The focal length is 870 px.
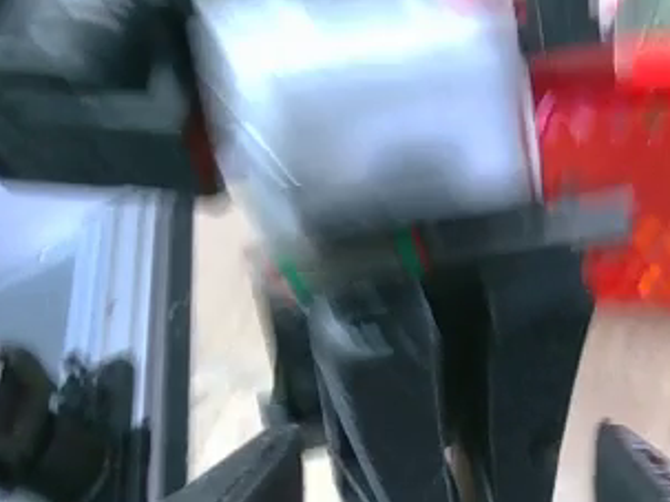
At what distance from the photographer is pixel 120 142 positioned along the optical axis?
0.809 feet

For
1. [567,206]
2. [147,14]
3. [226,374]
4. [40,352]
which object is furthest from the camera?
[40,352]

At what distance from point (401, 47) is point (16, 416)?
1.707 feet

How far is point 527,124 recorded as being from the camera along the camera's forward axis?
127 mm

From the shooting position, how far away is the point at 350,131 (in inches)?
4.78

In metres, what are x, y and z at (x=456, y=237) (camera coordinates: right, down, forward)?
(0.024, -0.003, 0.172)

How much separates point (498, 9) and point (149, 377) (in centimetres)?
63.2

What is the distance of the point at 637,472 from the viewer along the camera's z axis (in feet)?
0.36

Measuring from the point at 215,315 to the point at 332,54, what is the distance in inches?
23.97

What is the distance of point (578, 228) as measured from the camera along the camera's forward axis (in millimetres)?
178

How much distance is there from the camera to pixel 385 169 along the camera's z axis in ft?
0.41

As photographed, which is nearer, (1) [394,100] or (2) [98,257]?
(1) [394,100]

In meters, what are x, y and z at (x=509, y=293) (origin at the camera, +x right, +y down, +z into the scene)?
(0.034, 0.008, 0.166)

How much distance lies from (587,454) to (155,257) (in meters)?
0.46

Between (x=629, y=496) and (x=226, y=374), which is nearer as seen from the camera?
(x=629, y=496)

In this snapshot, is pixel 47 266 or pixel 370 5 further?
pixel 47 266

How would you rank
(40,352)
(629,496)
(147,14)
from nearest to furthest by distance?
(629,496) → (147,14) → (40,352)

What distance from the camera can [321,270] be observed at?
6.64 inches

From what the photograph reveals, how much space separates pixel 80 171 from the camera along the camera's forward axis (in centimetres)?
26.2

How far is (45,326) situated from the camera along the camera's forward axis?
82.4 centimetres

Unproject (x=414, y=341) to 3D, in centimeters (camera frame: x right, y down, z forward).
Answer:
(1.5, 1.7, 16.5)

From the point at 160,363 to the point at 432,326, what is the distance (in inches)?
22.96

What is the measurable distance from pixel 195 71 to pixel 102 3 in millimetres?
32
